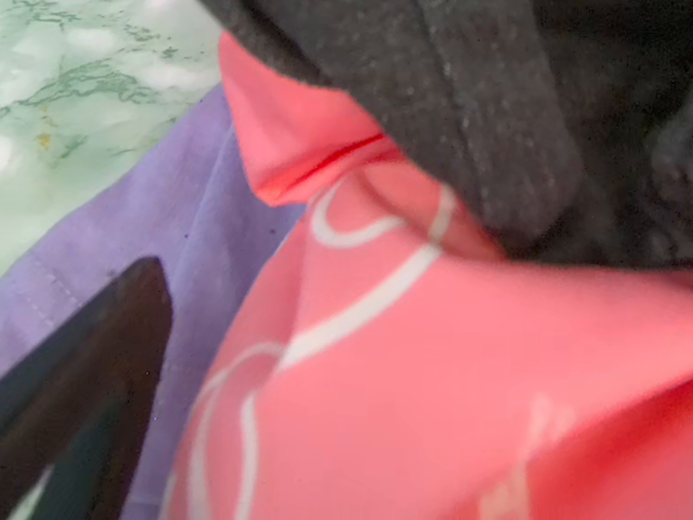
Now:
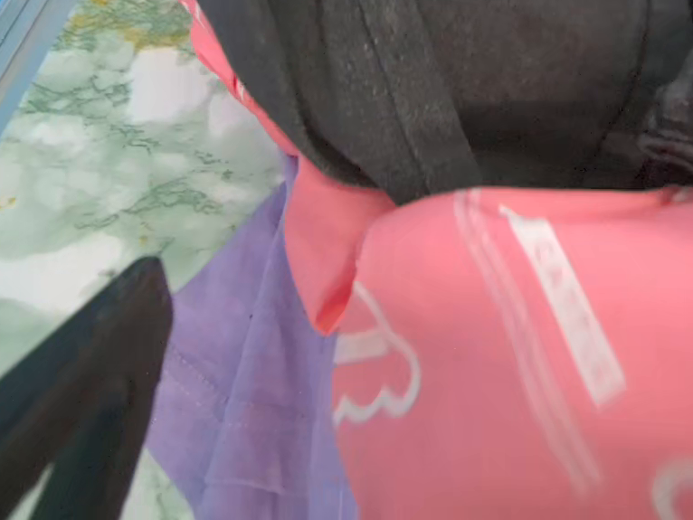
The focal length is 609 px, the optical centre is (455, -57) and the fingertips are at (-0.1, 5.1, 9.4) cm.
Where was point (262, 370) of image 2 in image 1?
[200, 311]
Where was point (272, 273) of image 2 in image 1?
[222, 175]
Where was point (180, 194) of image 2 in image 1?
[101, 80]
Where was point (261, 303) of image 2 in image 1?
[204, 217]
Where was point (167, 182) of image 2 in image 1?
[84, 65]
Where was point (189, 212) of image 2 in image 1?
[112, 101]
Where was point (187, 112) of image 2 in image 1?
out of view
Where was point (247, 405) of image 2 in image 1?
[175, 370]
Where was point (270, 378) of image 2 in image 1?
[210, 324]
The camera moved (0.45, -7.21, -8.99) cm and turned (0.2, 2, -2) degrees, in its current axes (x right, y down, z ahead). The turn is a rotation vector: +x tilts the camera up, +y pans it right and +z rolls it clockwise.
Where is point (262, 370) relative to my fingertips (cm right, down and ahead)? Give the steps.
Same point in image 1: (200, 311)
Lens distortion: small
Without the rotation = (200, 311) rotated by (-0.2, -2, 2) degrees = (161, 310)
Disparity in x = 161 - 262 = -101 px
Pixels from centre = 161 - 455 = -294 px
Depth = (focal length * move right - pixels from centre * move ahead) / disparity = (609 * 0.45 - (-294) * (-8.99)) / (-101) = (274.05 - 2643.06) / (-101) = -2369.01 / (-101) = 23.5 cm
Right of the camera: about -7.5 cm
Down from the camera: about 15.5 cm
Offset = (right, down, depth) - fingertips = (-7.5, 15.5, 23.5) - (-0.1, 5.1, 9.4) = (-7.4, 10.4, 14.1) cm
Is that point where the fingertips would close? no
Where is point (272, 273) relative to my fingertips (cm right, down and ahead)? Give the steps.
Same point in image 1: (222, 175)
Lens distortion: small, but non-square pixels can throw off triangulation
Estimated depth: about 25.5 cm
Right of the camera: about -7.7 cm
Down from the camera: about 13.0 cm
Offset = (right, down, depth) - fingertips = (-7.7, 13.0, 25.5) - (-0.1, 5.1, 9.4) = (-7.6, 7.9, 16.1) cm
Is that point where the fingertips would close? no
